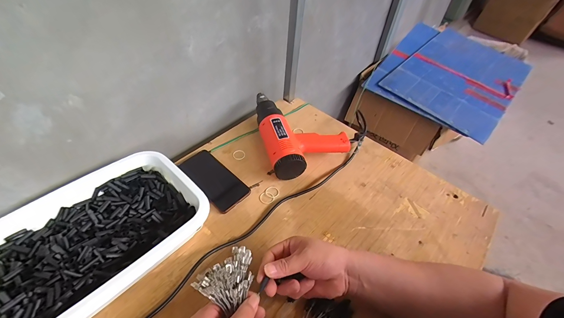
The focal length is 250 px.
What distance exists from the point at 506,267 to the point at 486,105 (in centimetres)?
77.8

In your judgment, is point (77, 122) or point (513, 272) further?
point (513, 272)

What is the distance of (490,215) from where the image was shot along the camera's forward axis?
0.525 metres

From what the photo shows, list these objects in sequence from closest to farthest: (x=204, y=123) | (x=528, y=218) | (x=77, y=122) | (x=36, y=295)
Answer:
(x=36, y=295) < (x=77, y=122) < (x=204, y=123) < (x=528, y=218)

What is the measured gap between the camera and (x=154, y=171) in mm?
500

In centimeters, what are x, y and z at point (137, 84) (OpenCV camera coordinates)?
(-28.6, -14.7, 49.8)

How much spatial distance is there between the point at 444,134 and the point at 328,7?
821mm

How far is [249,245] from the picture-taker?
18.28 inches

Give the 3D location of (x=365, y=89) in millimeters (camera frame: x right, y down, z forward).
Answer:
(419, -349, 1264)

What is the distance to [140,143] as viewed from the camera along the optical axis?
1.808ft

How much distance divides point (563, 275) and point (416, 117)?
1.042 metres

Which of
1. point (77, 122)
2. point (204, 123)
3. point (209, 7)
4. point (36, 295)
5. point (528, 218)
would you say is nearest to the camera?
point (36, 295)

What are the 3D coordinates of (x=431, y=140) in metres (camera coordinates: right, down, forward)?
(0.755, -0.094, 1.272)

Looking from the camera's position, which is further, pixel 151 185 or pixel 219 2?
pixel 219 2

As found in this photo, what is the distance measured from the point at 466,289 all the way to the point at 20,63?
695 mm

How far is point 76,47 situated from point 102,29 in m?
0.050

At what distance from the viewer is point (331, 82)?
1.217 m

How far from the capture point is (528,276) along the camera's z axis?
3.933 ft

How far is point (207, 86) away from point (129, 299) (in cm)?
46.4

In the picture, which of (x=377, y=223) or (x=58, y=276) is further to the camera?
(x=377, y=223)

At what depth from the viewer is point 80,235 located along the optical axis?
400 mm

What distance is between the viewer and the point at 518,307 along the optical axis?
0.322 meters

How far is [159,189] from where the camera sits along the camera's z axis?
1.552ft
